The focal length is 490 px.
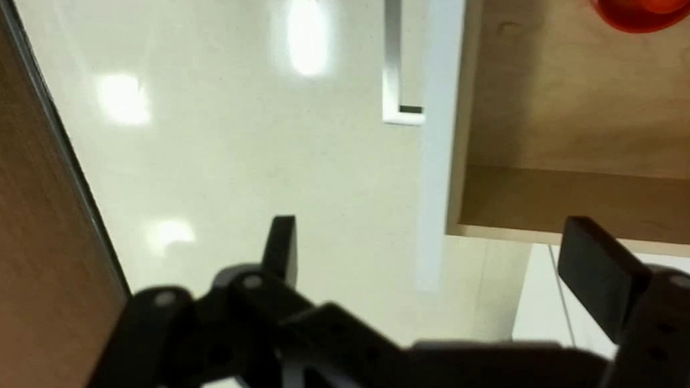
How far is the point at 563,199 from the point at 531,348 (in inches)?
13.59

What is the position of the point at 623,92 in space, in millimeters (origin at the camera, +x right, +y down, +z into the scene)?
(222, -82, 395)

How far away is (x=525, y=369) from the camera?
91 mm

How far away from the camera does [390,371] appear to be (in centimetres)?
8.1

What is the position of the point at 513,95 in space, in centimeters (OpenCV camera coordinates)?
(14.1, -8.3, 41.1)

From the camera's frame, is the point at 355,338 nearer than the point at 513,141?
Yes

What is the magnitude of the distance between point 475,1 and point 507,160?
199 mm

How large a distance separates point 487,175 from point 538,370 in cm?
36.6

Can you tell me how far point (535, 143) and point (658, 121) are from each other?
3.72 inches

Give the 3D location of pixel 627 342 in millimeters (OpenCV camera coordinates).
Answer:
(51, 27, 90)

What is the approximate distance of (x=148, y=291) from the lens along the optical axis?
0.351ft

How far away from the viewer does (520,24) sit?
376mm

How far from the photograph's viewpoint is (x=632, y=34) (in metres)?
0.367

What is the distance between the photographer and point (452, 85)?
0.948 feet

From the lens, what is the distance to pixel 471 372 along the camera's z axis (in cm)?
9.0

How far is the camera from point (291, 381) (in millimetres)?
98

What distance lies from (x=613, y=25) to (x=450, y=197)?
0.172 meters

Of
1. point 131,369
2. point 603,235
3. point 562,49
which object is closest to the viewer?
point 131,369

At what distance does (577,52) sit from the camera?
1.254 feet

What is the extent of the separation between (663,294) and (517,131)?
1.110 feet

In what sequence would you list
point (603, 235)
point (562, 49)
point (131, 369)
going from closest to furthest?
point (131, 369) → point (603, 235) → point (562, 49)

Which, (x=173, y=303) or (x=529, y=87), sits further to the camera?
(x=529, y=87)
